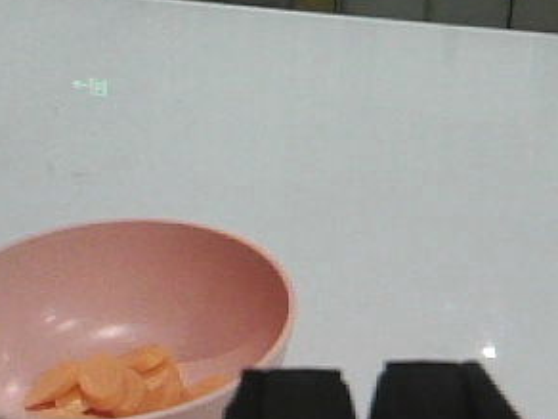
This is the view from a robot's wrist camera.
estimated depth of pixel 241,299	40.3 cm
distance camera to pixel 107,364	39.3 cm
camera range to pixel 239,0	133.2 cm
pixel 4,289-to-pixel 400,110 depth gap	29.6 cm
farther from camera (pixel 176,383 vs pixel 222,41)	Pixel 222,41
